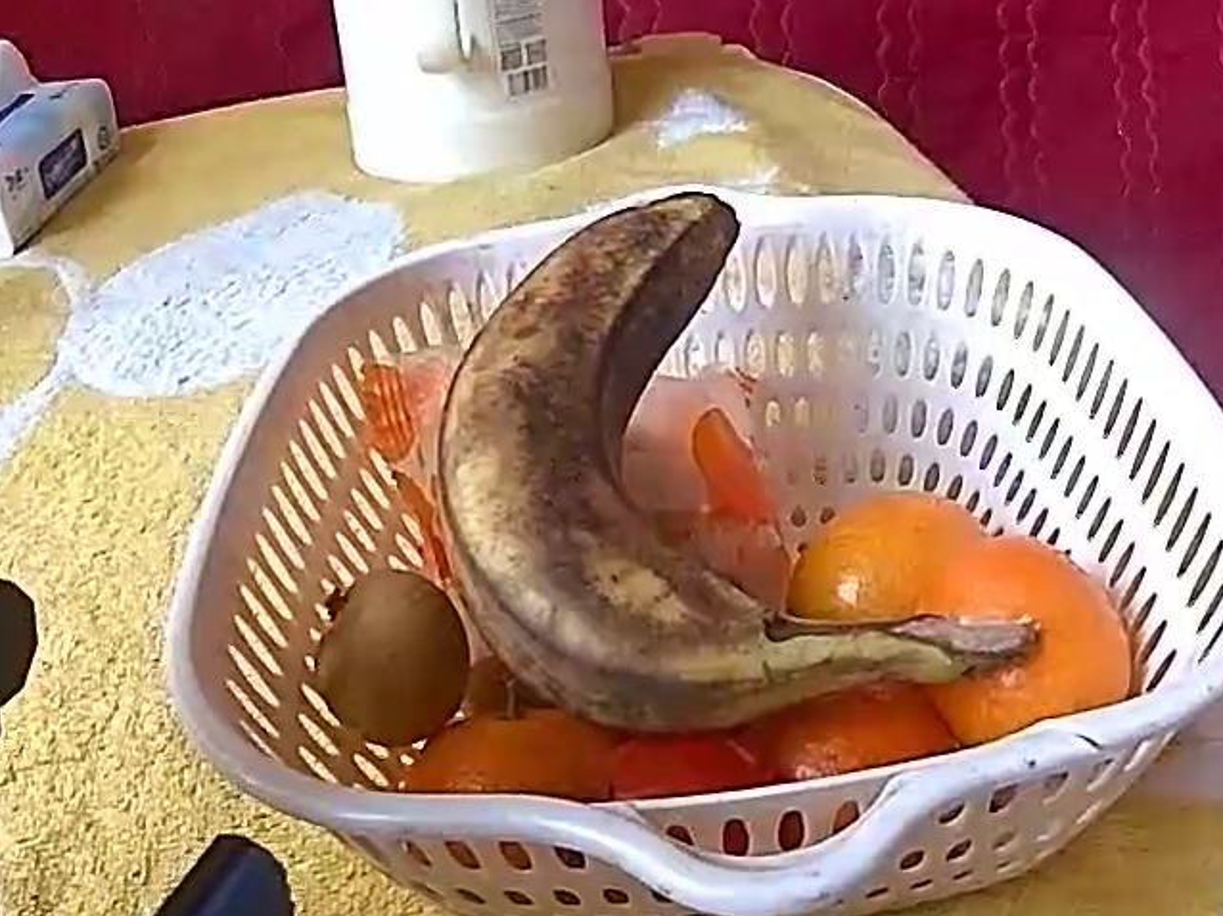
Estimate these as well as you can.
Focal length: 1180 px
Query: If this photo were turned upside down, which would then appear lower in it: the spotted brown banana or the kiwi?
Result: The spotted brown banana
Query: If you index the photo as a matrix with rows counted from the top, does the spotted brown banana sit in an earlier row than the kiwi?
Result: Yes
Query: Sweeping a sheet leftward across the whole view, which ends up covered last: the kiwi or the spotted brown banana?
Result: The kiwi
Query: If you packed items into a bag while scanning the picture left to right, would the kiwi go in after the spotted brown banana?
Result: No
